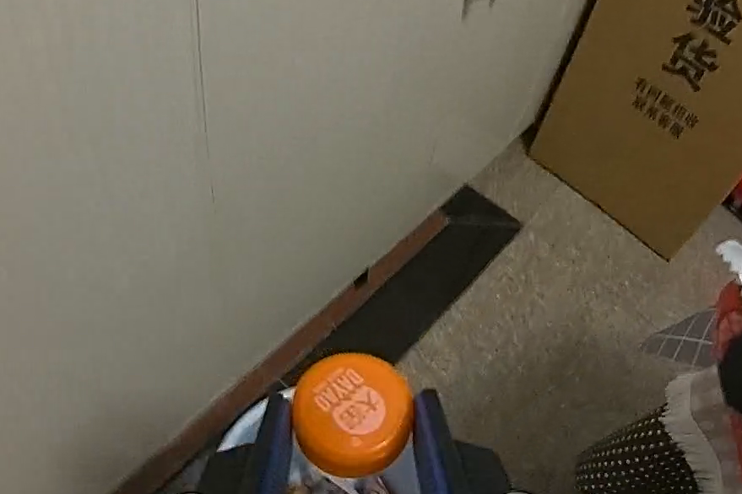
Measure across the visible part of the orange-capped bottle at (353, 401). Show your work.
True span ≈ 2.9 cm
Edges: (353, 353), (353, 480)
Span in pixels = 480 − 353 = 127 px
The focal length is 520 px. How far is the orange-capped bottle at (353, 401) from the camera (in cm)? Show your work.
Distance from the camera = focal length × true span / span in pixels = 520 × 2.9 / 127 = 11.9 cm
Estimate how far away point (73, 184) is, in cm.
28.2
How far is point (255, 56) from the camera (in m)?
0.34
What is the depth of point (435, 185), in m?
0.85
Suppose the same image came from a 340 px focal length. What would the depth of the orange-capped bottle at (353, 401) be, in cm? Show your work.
Distance from the camera = focal length × true span / span in pixels = 340 × 2.9 / 127 = 7.8 cm
